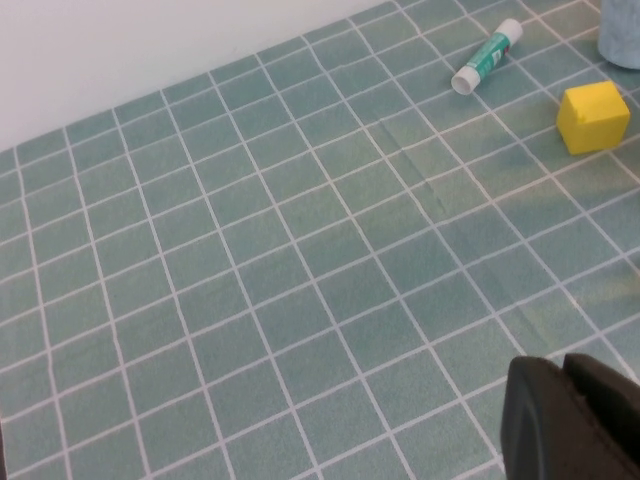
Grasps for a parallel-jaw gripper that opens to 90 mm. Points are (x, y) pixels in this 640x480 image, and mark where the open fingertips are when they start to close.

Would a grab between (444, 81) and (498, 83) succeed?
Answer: Yes

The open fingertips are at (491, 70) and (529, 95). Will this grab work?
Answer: No

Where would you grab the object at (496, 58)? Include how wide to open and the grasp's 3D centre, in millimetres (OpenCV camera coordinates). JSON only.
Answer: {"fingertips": [[470, 54], [511, 70]], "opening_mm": 40, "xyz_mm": [143, -156, 519]}

